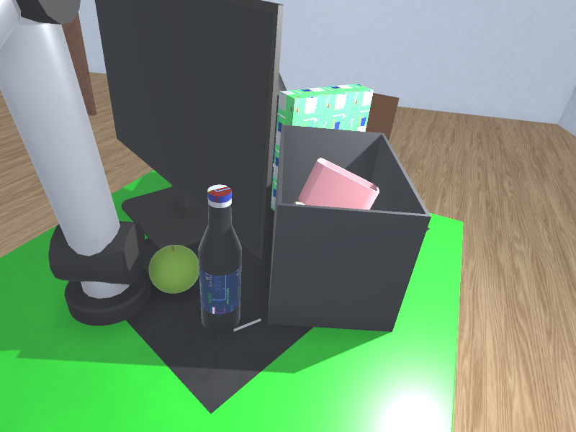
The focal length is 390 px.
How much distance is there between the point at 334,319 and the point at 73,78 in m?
0.47

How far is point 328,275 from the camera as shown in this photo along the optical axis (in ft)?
1.84

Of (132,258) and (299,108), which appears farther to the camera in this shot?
(299,108)

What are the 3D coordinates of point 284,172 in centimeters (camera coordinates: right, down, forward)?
(-0.7, -8.9, 79.8)

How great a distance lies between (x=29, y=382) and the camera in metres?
0.50

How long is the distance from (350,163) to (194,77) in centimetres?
34.2

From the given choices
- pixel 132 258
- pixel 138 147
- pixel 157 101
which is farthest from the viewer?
pixel 138 147

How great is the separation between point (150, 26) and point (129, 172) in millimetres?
1835

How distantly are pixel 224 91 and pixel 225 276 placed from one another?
0.26 meters

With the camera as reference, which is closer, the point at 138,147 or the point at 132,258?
the point at 132,258

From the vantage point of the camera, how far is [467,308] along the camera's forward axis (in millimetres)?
1616

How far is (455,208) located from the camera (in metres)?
2.33

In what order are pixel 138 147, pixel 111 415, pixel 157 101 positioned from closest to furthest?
1. pixel 111 415
2. pixel 157 101
3. pixel 138 147

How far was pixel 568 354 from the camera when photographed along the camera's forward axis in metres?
1.46

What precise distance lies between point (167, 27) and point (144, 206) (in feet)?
1.24

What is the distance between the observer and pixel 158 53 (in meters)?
0.68

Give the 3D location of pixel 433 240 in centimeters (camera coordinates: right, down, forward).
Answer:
(31.7, 5.4, 85.3)

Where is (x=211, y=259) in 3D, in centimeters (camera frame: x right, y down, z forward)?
(-10.2, 5.8, 51.7)

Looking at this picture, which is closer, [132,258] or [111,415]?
[111,415]

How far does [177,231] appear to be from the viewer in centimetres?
78.3

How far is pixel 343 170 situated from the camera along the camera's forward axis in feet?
2.19

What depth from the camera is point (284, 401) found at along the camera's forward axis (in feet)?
1.67

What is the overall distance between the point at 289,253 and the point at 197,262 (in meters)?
0.19
